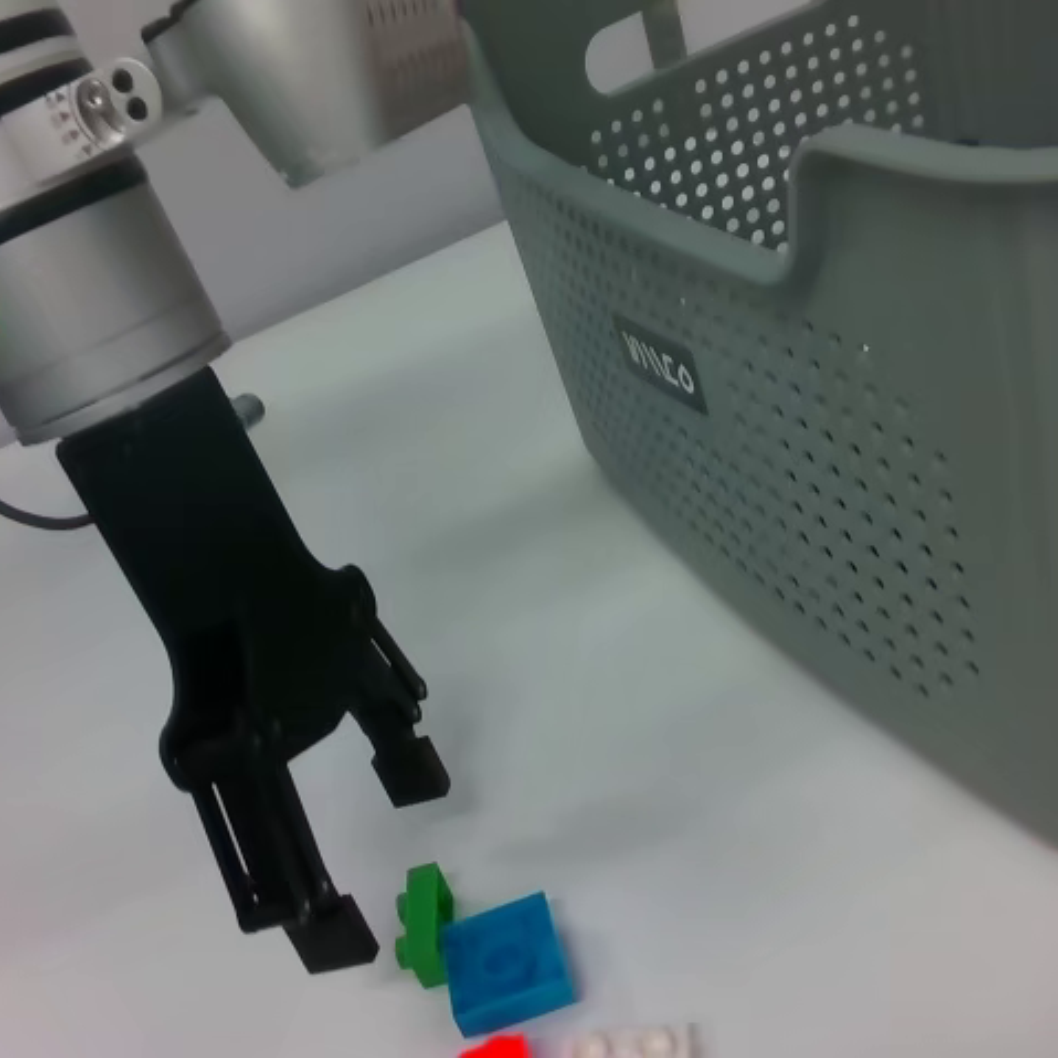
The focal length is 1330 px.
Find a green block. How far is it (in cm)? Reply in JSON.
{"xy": [420, 922], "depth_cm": 37.6}
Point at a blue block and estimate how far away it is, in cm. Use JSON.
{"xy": [506, 966], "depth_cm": 36.0}
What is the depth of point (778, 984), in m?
0.342
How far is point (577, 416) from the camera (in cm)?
55.4
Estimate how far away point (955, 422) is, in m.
0.277
